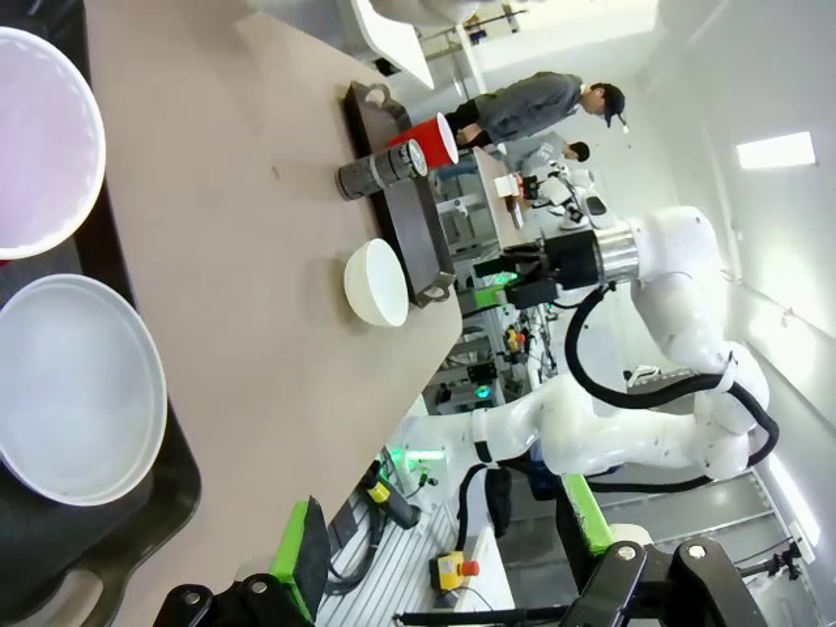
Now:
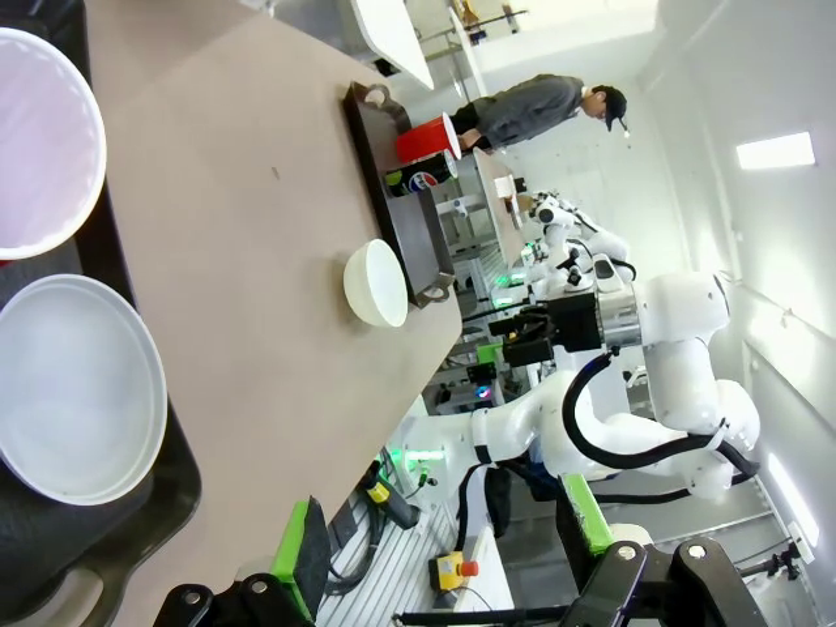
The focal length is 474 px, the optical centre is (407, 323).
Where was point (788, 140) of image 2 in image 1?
[788, 139]
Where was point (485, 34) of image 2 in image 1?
[485, 34]
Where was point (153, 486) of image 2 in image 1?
[153, 486]
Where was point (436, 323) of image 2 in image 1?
[437, 322]
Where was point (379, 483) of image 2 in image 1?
[379, 483]
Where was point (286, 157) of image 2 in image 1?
[286, 156]
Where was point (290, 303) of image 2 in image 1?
[290, 303]
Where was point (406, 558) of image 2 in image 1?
[407, 558]
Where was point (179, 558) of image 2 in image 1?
[179, 558]
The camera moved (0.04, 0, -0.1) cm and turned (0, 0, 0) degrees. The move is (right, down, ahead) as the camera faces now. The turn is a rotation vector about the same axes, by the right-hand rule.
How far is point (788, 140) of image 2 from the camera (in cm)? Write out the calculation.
In image 1: (788, 139)
Lens distortion: too large to triangulate
Depth by eye ≈ 215.3 cm
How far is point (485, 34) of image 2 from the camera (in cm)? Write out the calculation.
In image 1: (485, 34)
Lens distortion: too large to triangulate
Depth by eye ≈ 341.0 cm
